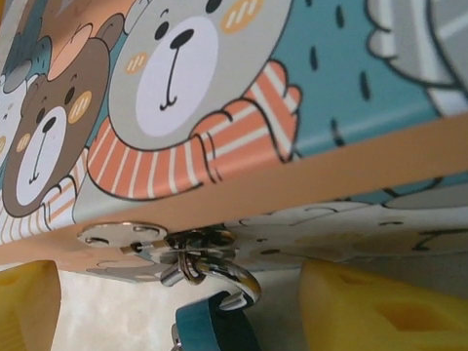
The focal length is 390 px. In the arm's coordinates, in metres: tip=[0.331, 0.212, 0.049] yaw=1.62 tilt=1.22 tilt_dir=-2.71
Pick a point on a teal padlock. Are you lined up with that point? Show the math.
Teal padlock: at (211, 335)
Where the gripper would land if lowered vertically: (180, 279)
Gap right in the image ≈ -0.004 m
Gap up in the image ≈ -0.011 m
Image right, in the arm's axes = (cos(yaw), sin(yaw)) = (cos(1.62), sin(1.62)) = (-0.049, 0.999)
Image up, in the arm's axes = (-sin(yaw), cos(yaw)) = (-0.999, -0.049)
Move = gap right × image right + gap up × image up = -0.004 × (-0.049, 0.999) + (-0.011) × (-0.999, -0.049) = (0.011, -0.003) m
Target = tip + move = (0.331, 0.212) + (0.011, -0.003) = (0.342, 0.209) m
Length of the move = √(0.011² + (-0.003)²) = 0.011 m
Lined up (within 0.02 m)? 0.011 < 0.02, so yes
